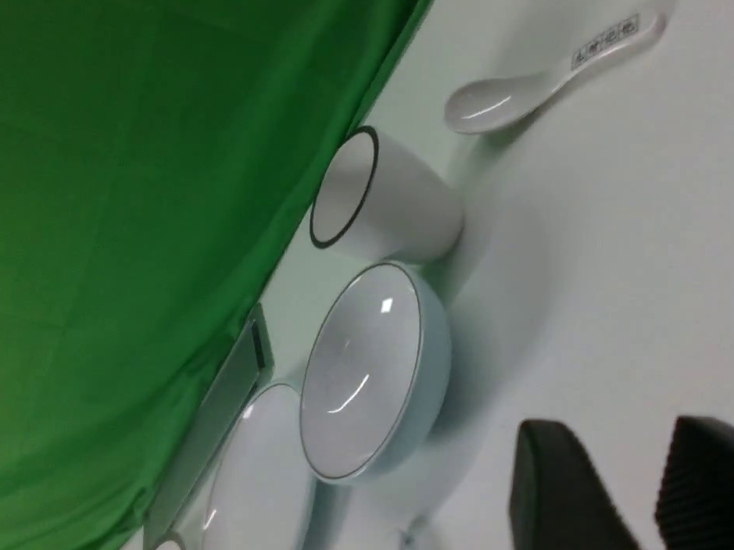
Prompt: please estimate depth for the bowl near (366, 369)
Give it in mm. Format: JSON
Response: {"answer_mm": 454}

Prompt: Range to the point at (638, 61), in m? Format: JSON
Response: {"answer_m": 0.348}

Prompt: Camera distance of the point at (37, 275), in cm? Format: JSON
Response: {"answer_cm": 66.4}

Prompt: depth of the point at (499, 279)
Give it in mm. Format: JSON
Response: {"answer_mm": 383}

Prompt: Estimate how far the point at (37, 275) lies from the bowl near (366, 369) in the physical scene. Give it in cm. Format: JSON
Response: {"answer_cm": 37.9}

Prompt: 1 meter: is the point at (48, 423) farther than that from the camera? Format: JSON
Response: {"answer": false}

